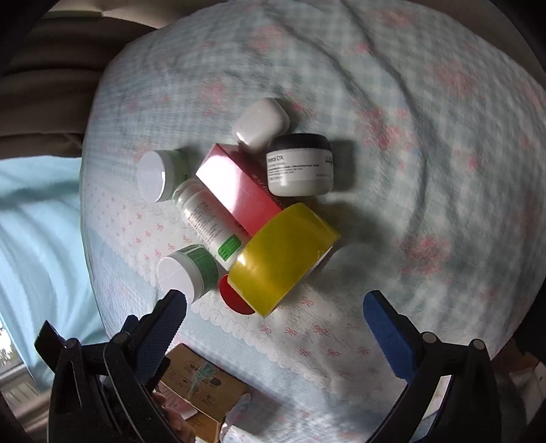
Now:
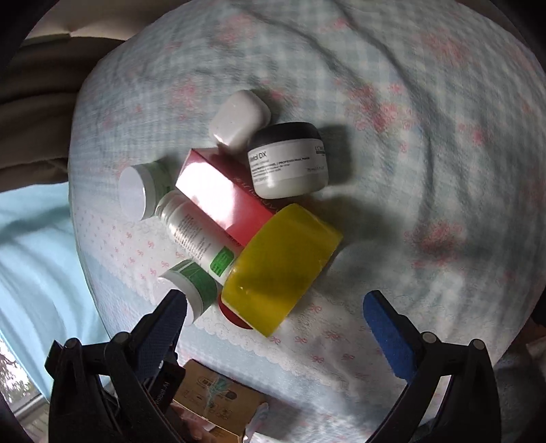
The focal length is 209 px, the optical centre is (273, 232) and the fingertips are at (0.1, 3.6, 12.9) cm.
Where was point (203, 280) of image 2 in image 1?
[207, 264]
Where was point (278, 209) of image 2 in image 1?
[286, 206]
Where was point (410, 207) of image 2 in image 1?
[401, 218]
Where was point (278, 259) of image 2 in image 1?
[281, 250]
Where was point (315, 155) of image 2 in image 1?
[324, 164]
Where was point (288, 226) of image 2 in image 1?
[294, 221]
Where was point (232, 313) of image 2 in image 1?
[231, 296]
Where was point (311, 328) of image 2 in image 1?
[302, 321]
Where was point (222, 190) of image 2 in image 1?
[239, 183]
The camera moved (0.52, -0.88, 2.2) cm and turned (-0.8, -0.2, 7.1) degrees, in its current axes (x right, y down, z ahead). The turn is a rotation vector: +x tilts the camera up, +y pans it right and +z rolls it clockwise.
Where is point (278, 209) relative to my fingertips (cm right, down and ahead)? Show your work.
In image 1: (286, 206)
Lens distortion: small
With the camera's turn undone = (286, 206) rotated by (0.8, 0.2, -7.1) degrees = (283, 202)
Disparity in y = 202 − 209 = -7 px, too small to triangulate
Depth ≈ 16.1 cm
Right of the camera = (x − centre x) × depth / focal length = (278 − 273) × 16.1 / 209 = 0.4 cm
Down from the camera = (y − centre y) × depth / focal length = (209 − 232) × 16.1 / 209 = -1.8 cm
Offset = (right, down, depth) − fingertips = (0.4, -1.8, 16.1) − (0.1, 3.6, 12.9) = (0.3, -5.4, 3.2) cm
Would closing now pinch that exact spot? no
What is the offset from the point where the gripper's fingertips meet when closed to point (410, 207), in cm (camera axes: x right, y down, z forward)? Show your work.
In image 1: (401, 218)
Lens distortion: too large to triangulate
Depth ≈ 13.2 cm
Right of the camera ≈ 10.3 cm
Down from the camera ≈ -1.9 cm
Offset = (right, down, depth) − fingertips = (10.3, -1.9, 13.2) − (0.1, 3.6, 12.9) = (10.2, -5.5, 0.3) cm
Would closing now pinch that exact spot? no
